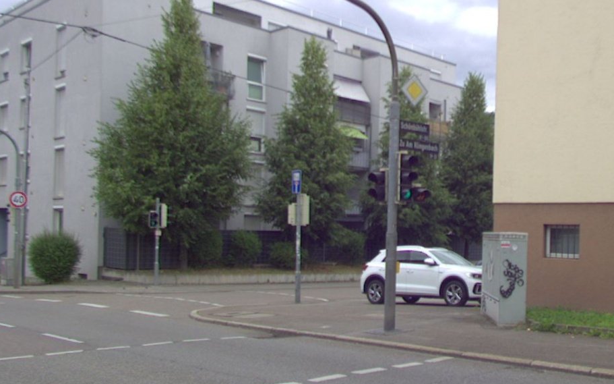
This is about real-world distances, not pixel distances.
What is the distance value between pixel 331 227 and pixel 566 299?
18620mm

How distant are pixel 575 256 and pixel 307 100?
2102 centimetres

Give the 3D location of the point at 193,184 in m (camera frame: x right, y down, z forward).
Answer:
(-4.29, -0.24, 27.02)

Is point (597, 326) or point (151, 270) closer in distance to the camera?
point (597, 326)

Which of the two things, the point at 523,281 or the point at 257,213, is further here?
the point at 257,213

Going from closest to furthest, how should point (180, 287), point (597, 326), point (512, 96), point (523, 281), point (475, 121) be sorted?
point (597, 326), point (523, 281), point (512, 96), point (180, 287), point (475, 121)

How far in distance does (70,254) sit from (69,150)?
6.38 metres

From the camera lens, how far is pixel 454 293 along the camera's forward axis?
1632cm

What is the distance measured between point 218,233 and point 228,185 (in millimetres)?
2465

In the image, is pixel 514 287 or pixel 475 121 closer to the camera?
pixel 514 287

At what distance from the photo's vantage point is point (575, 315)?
12095 mm

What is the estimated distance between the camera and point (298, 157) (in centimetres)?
3222

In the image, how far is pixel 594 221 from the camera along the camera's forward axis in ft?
43.3

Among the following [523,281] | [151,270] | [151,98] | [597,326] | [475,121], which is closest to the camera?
[597,326]

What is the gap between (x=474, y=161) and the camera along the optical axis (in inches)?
1503

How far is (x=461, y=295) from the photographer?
16.2m

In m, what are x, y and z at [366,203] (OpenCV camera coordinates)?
(3.25, 0.61, 35.85)

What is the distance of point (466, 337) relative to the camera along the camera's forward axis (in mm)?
10531

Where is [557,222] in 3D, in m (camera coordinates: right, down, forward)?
(5.38, 0.61, 13.84)

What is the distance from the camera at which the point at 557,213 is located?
13.9 metres

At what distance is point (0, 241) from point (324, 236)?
18.8m

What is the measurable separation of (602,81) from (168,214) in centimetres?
1900

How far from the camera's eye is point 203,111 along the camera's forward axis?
2872cm
